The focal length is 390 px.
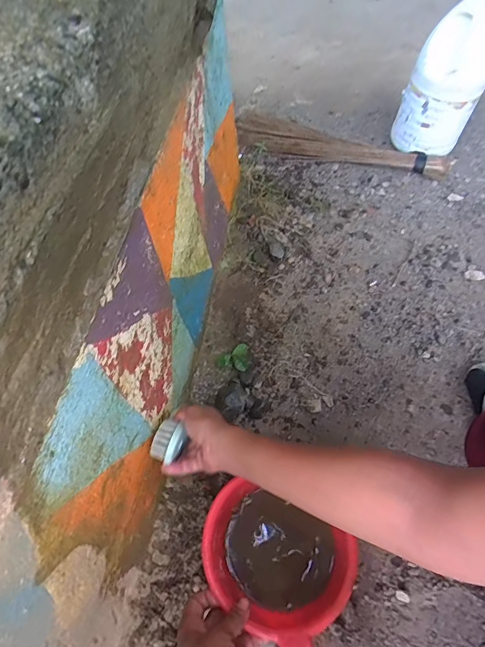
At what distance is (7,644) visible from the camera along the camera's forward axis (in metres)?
0.279

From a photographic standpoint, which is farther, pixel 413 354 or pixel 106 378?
pixel 413 354

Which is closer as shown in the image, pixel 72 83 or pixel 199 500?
pixel 72 83

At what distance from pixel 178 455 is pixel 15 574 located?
25.2 centimetres

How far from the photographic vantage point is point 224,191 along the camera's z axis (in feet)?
2.419

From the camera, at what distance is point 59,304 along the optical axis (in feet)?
0.919

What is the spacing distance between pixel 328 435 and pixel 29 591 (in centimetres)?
44.3

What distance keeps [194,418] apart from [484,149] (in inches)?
39.34

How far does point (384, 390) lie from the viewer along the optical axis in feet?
2.150

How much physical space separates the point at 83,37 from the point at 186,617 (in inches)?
20.54

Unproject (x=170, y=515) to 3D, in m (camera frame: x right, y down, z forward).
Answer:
(-0.105, 0.279, 0.570)

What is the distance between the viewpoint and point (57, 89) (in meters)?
0.232

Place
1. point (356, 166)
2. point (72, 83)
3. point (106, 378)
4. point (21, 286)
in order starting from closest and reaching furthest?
1. point (21, 286)
2. point (72, 83)
3. point (106, 378)
4. point (356, 166)

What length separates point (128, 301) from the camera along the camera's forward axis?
404 millimetres

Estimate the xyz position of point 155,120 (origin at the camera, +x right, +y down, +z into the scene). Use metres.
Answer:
(-0.092, -0.215, 0.414)

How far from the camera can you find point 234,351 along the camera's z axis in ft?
2.243

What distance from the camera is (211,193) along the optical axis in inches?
25.94

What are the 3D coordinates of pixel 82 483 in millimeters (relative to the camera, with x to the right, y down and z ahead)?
(-146, 146, 357)

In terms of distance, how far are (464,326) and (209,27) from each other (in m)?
0.630

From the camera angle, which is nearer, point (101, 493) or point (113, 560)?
point (101, 493)

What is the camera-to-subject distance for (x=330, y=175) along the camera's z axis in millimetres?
960

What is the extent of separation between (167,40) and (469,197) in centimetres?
77.0

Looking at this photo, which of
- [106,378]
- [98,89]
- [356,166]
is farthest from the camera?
[356,166]
